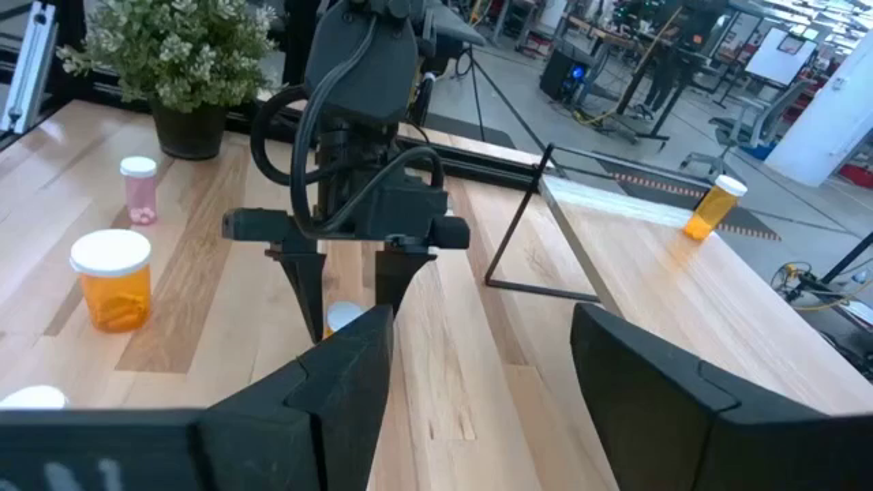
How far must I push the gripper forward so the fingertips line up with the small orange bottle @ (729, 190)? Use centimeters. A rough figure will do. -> 29
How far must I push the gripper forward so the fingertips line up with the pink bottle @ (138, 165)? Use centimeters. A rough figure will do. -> 30
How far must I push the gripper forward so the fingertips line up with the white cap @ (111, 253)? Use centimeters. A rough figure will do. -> 18
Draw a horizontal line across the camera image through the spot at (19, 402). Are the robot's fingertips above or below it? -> above
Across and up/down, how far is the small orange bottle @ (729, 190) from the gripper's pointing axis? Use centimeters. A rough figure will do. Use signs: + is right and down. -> +25, +4
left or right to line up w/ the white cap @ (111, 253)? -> left
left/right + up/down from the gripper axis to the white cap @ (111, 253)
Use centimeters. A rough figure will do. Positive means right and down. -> -24, +5
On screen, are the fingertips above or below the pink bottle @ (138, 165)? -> below
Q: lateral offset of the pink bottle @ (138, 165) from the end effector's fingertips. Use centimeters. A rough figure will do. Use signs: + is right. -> -29
